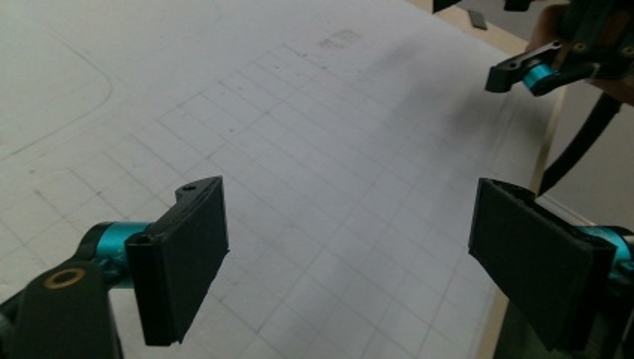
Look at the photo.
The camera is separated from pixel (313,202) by 8.2 inches.
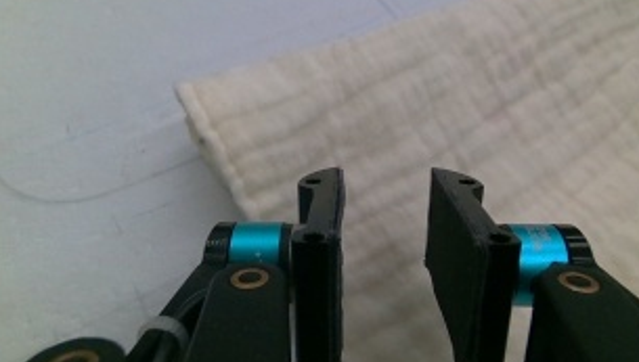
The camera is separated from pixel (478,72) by 6.4 inches.
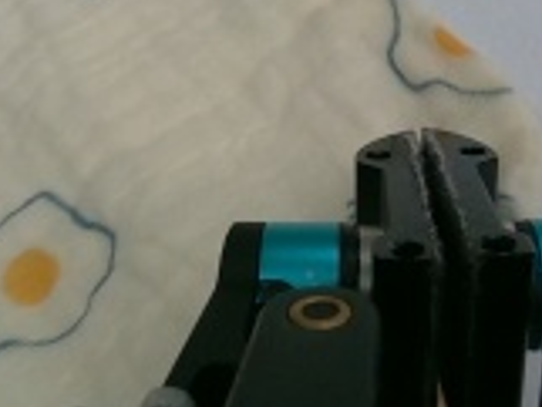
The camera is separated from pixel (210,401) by 2.9 inches.
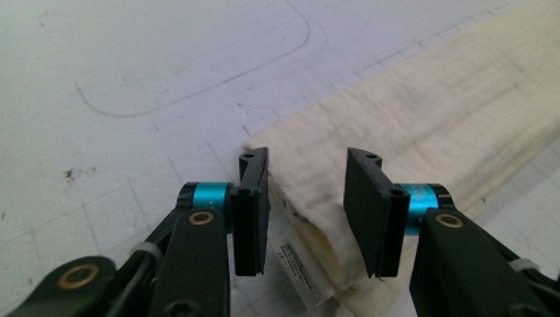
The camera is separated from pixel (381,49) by 7.4 inches.
